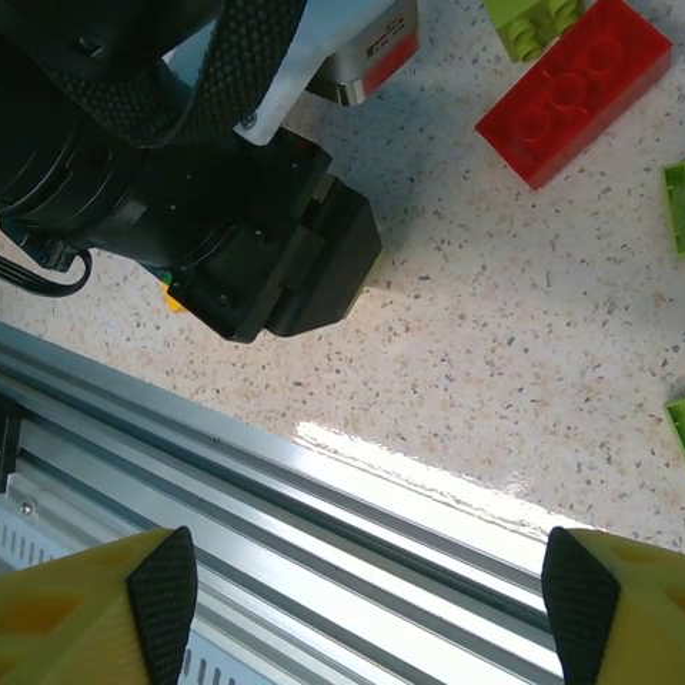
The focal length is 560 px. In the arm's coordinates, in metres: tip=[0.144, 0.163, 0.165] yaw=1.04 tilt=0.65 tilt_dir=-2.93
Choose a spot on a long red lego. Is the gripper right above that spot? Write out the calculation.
Long red lego: at (612, 56)
Where the gripper would land: (539, 428)
Offset right in the image ≈ 0.032 m
Offset up in the image ≈ 0.137 m
Image right, in the arm's axes = (cos(yaw), sin(yaw)) = (cos(1.04), sin(1.04)) = (0.506, 0.862)
Image up, in the arm's axes = (-sin(yaw), cos(yaw)) = (-0.862, 0.506)
Move = offset right × image right + offset up × image up = 0.032 × (0.506, 0.862) + 0.137 × (-0.862, 0.506) = (-0.102, 0.097) m
Goal = tip + move = (0.144, 0.163) + (-0.102, 0.097) = (0.042, 0.260) m
Length of the move = √((-0.102)² + 0.097²) = 0.141 m
Lined up (within 0.02 m)? 0.141 ≥ 0.02, so no
